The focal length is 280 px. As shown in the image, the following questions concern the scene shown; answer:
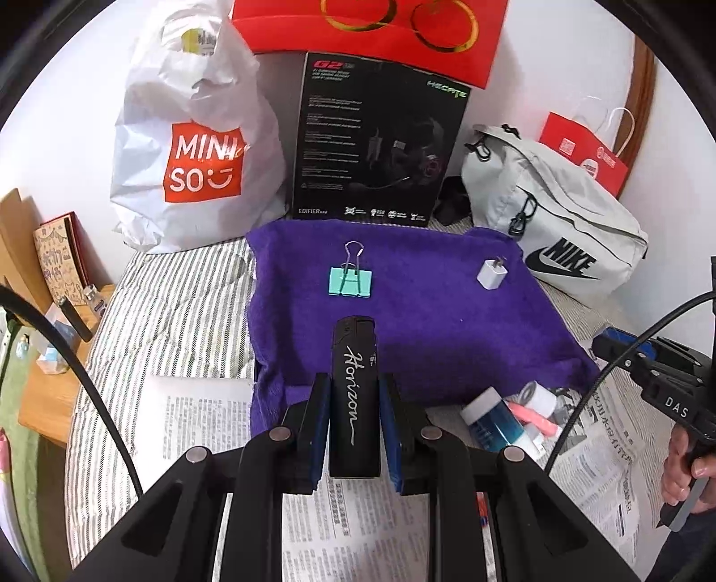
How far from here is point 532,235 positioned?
0.32 metres

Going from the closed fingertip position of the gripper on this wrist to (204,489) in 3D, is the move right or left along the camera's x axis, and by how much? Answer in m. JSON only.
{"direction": "left", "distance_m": 0.040}

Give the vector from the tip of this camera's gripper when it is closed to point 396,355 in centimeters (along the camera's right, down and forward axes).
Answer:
(3.8, 0.4, 10.8)

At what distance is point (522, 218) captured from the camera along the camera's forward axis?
310 millimetres

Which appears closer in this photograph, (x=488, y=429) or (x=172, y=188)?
(x=488, y=429)

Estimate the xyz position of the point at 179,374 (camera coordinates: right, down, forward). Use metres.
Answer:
(-0.149, 0.054, 0.197)

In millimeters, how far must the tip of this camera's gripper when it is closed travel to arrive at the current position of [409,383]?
105

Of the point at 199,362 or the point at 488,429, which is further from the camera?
the point at 199,362

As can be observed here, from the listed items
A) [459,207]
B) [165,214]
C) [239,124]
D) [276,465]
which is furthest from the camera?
[459,207]

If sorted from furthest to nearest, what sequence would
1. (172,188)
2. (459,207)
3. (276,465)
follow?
(459,207), (172,188), (276,465)

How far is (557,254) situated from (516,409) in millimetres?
261

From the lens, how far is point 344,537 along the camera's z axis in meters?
0.14

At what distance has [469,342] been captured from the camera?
0.26 meters

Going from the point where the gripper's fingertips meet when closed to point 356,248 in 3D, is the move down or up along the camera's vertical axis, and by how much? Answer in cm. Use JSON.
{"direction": "up", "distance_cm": 10.8}

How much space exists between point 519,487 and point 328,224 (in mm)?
300

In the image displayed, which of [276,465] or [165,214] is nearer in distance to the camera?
[276,465]

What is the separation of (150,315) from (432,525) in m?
0.29

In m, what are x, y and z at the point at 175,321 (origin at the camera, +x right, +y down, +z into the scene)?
(-0.175, 0.010, 0.230)

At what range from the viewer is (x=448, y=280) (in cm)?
32.1

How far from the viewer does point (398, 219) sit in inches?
15.40

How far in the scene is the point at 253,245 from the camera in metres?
0.28

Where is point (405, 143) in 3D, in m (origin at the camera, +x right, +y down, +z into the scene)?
(0.067, -0.214, 0.301)

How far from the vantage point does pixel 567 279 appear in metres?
0.34

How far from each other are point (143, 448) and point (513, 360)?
35.1cm

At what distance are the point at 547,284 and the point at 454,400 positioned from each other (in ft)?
1.01

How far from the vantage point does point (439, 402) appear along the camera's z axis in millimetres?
213

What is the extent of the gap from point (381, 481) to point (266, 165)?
321 mm
